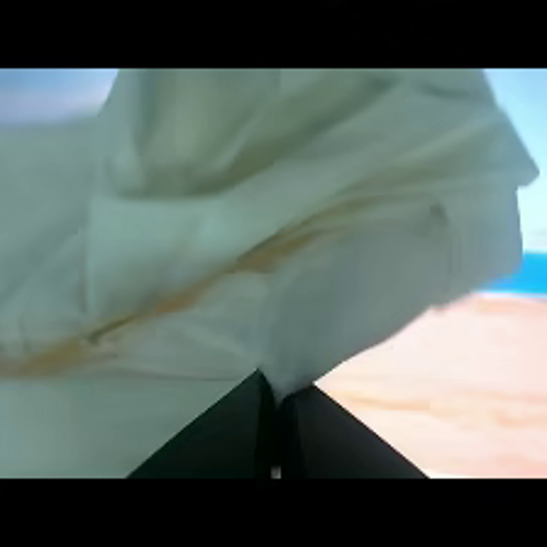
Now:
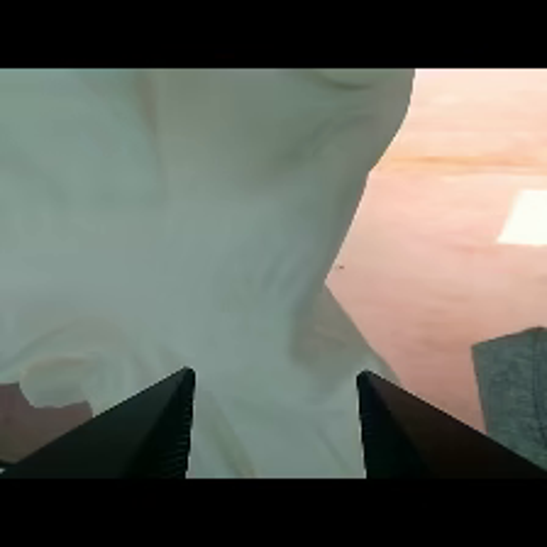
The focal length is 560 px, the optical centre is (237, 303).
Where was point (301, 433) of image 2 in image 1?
out of view
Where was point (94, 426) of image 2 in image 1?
on the gripper
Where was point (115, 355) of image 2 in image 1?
out of view
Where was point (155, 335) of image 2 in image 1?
out of view
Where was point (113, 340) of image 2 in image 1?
out of view
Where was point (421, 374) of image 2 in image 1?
out of view
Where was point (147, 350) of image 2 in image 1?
out of view
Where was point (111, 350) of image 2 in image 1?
out of view
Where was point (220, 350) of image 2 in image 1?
out of view
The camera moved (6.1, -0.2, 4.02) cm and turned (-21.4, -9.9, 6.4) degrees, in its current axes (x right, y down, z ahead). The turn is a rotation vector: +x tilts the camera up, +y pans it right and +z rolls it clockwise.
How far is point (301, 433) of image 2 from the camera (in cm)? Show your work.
Match in image 1: out of view, so can't triangulate
Depth ≈ 35.0 cm
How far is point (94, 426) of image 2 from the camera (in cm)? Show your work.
Match in image 1: it moves with the camera, so can't triangulate
Depth ≈ 12.1 cm
